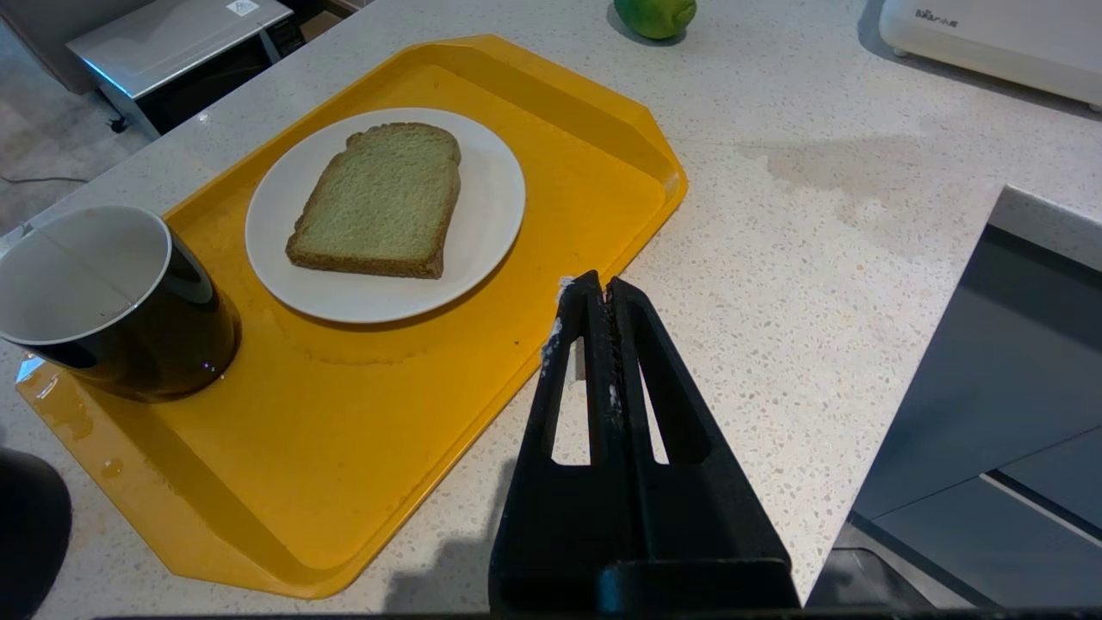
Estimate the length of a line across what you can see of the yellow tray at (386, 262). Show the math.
Real size: about 43.0 cm
Opposite edges: (135, 528), (568, 71)
Size in pixels = sqrt((568 - 135)^2 + (528 - 71)^2) = 630 px
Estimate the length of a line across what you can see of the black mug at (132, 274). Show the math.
Real size: about 9.4 cm
Opposite edges: (81, 376), (161, 218)
Size in pixels = sqrt((161 - 81)^2 + (376 - 218)^2) = 177 px
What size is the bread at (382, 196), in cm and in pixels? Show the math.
Real size: about 10.2 cm
Opposite edges: (314, 190), (454, 204)
Size in pixels = sqrt((454 - 314)^2 + (204 - 190)^2) = 141 px
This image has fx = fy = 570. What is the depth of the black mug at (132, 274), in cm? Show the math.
Distance from the camera = focal length * real size / size in pixels = 570 * 9.4 / 177 = 30.3 cm
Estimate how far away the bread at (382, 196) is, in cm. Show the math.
Distance from the camera = focal length * real size / size in pixels = 570 * 10.2 / 141 = 41.2 cm
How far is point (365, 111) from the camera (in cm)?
48.9
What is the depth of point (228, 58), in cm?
147.9
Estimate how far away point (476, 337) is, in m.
0.372
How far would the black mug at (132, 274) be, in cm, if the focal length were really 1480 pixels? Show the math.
Distance from the camera = focal length * real size / size in pixels = 1480 * 9.4 / 177 = 78.6 cm
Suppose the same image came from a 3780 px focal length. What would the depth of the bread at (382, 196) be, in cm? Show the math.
Distance from the camera = focal length * real size / size in pixels = 3780 * 10.2 / 141 = 273.4 cm
